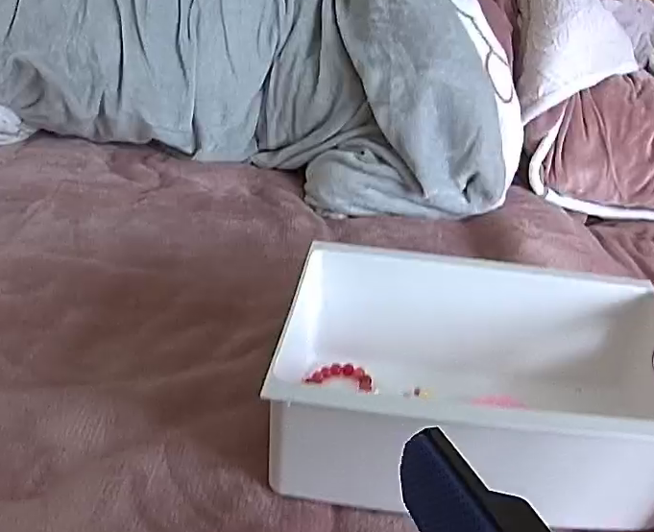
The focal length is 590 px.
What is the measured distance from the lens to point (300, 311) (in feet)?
1.280

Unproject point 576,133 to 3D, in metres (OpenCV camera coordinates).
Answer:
(0.405, -0.203, 0.861)

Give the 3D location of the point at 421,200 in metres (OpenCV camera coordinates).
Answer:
(0.124, -0.083, 0.759)

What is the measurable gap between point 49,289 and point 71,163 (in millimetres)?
340

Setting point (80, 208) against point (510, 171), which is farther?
point (510, 171)

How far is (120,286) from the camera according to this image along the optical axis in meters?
0.554

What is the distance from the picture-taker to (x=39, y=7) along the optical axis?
711mm

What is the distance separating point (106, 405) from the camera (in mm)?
406

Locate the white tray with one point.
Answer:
[494, 471]

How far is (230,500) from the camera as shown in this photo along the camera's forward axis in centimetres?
34.6

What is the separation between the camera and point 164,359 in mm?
471

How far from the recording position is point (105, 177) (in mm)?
775

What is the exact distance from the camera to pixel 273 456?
350 millimetres

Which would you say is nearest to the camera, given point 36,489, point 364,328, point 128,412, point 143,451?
point 36,489

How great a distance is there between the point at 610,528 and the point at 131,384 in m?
0.375

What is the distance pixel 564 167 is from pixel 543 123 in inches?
2.95

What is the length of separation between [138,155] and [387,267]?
56.4 cm

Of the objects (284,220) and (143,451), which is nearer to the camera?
(143,451)
